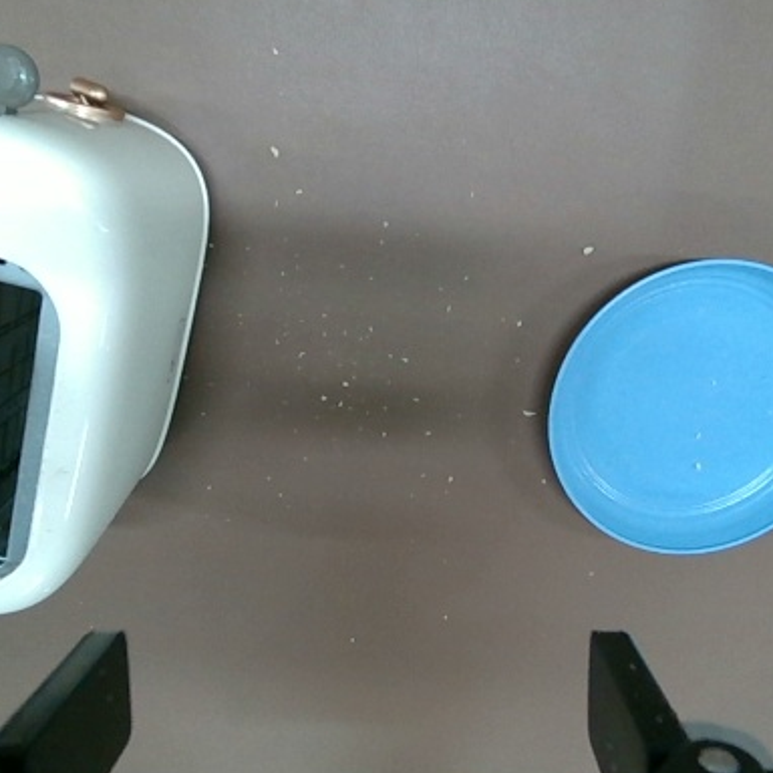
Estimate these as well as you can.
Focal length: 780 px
The toaster, left or right of the fingertips, and how much? Give it in cm.
12.8 centimeters to the left

Relative to the gripper, how far over to the left or right is the blue plate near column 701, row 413? Give it in cm.
20.0 centimeters to the right

I want to know how far the toaster is from the camera. Give it in cm.
about 29.9 centimeters

